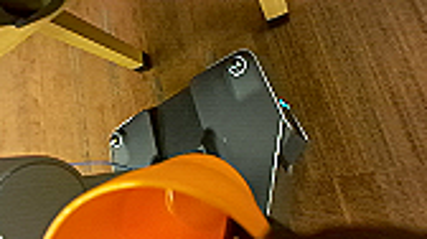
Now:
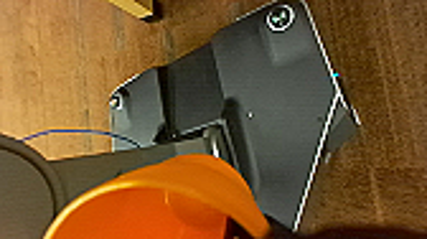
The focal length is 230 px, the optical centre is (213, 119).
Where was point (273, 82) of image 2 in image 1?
[237, 114]
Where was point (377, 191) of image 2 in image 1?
[342, 196]
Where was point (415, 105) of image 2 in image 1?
[357, 121]
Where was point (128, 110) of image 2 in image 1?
[126, 147]
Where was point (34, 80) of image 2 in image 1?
[37, 129]
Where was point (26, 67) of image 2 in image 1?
[30, 118]
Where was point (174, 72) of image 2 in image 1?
[163, 111]
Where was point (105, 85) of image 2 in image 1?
[104, 127]
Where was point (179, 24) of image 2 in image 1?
[165, 71]
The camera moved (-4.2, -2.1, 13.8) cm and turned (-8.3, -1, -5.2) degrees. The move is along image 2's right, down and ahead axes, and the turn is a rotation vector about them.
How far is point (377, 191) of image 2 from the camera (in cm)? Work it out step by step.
Match in image 1: (342, 196)
Lens distortion: small
Corrected for the turn = (342, 196) rotated by (8.3, 1, 5.2) degrees = (336, 172)
Disparity in x = 336 - 377 = -41 px
Pixels from centre = 336 - 213 = 123 px
Depth = (focal length * move right - pixels from centre * move ahead) / disparity = (230 * (-4.2) - 123 * 13.8) / (-41) = (-966 - 1697.4) / (-41) = -2663.4 / (-41) = 65.0 cm
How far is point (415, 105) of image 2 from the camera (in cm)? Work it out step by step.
Match in image 1: (357, 121)
Lens distortion: small
Corrected for the turn = (357, 121) rotated by (8.3, 1, 5.2) degrees = (364, 101)
Disparity in x = 364 - 415 = -51 px
Pixels from centre = 364 - 213 = 151 px
Depth = (focal length * move right - pixels from centre * move ahead) / disparity = (230 * (-4.2) - 151 * 13.8) / (-51) = (-966 - 2083.8) / (-51) = -3049.8 / (-51) = 59.8 cm
